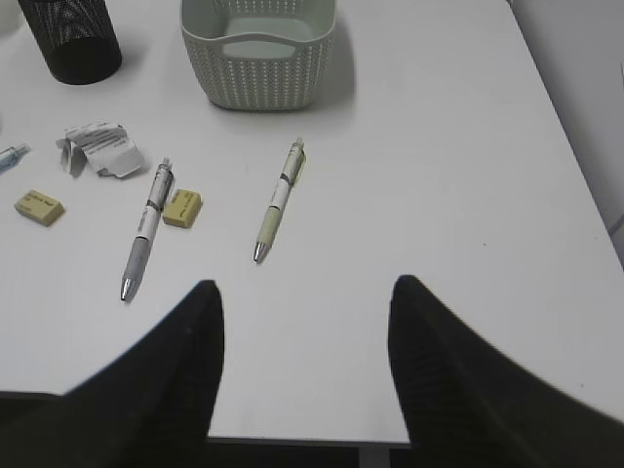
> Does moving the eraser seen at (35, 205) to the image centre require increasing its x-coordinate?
yes
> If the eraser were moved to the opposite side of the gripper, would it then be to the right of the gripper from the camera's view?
yes
